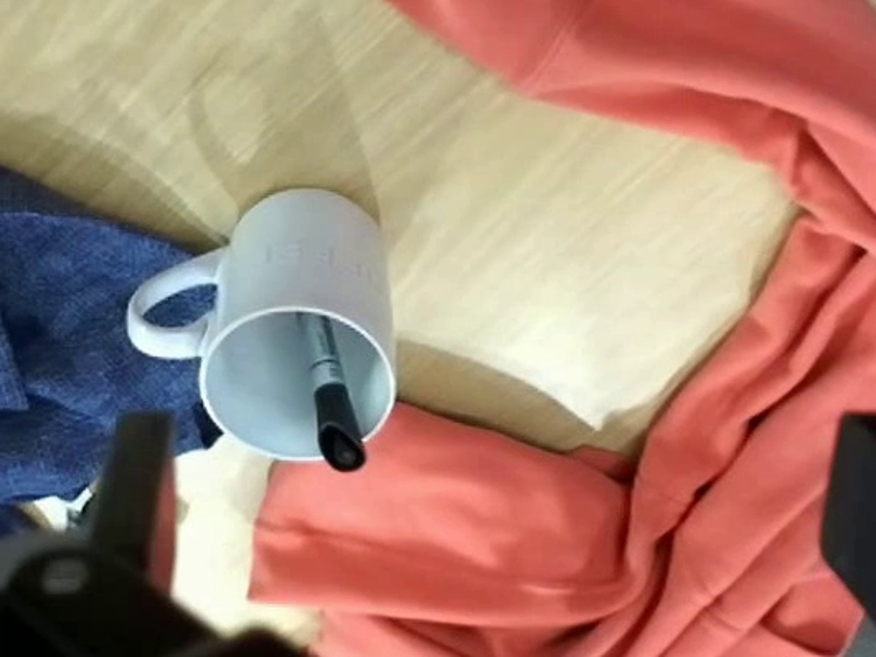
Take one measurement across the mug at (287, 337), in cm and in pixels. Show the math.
Actual span ≈ 12.6 cm
Edge pixels: (209, 417), (384, 239)
Span in the image = sqrt((384 - 209)^2 + (417 - 239)^2) = 250 px
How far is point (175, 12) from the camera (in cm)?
57.7
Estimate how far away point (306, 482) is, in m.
0.709
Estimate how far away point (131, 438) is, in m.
0.147
